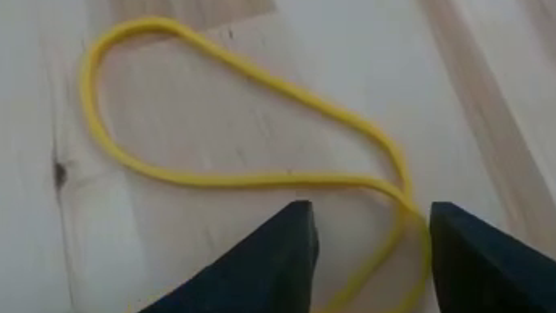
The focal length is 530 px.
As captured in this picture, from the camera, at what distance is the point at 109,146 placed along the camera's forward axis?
0.10 m

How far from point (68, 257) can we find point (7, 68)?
0.134ft

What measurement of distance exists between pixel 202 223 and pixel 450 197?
48mm

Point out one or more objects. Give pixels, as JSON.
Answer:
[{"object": "yellow band", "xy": [249, 147]}]

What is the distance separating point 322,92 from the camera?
10.8 centimetres

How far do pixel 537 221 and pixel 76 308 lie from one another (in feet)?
0.29

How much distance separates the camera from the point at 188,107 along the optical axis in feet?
0.35

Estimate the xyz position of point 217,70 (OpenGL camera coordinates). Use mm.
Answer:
(-12, 18, -109)

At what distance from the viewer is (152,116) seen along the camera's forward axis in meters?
0.11

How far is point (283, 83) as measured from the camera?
0.11 metres

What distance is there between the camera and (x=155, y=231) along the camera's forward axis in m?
0.10

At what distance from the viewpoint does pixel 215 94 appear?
0.354 ft

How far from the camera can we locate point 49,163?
10.4 centimetres

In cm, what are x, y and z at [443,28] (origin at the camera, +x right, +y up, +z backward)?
(3.6, 2.8, -11.1)

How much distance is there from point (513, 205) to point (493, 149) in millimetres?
12
